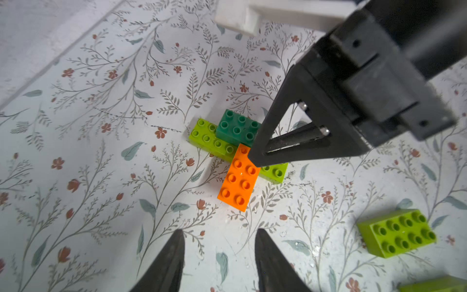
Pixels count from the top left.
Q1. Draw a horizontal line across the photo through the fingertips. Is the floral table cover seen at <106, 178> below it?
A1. no

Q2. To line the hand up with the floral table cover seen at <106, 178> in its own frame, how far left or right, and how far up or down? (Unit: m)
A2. left by 0.154m, down by 0.048m

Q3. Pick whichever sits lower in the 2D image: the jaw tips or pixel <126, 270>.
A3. pixel <126, 270>

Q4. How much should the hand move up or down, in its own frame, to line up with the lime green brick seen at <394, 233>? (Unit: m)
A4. down by 0.072m

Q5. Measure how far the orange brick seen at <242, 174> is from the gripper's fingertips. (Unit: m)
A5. 0.090m

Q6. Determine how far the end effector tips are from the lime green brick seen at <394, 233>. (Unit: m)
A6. 0.208m

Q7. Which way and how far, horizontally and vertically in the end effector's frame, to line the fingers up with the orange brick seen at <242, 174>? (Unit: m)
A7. right by 0.022m, down by 0.021m

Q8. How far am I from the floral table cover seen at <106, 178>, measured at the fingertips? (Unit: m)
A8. 0.196m

